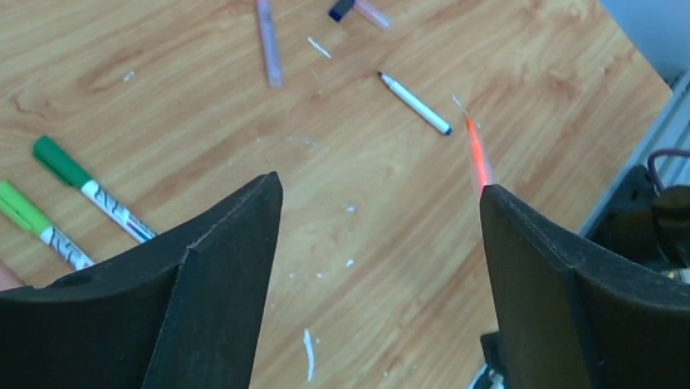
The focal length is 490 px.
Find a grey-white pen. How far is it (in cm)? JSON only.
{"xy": [414, 103], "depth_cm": 45.2}
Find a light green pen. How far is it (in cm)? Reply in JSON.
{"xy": [28, 223], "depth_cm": 29.8}
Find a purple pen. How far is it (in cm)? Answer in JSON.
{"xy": [267, 34], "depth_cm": 41.0}
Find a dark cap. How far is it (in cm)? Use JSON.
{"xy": [343, 6], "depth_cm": 45.0}
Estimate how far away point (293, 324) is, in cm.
35.2
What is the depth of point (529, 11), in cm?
57.3
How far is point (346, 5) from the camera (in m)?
0.452
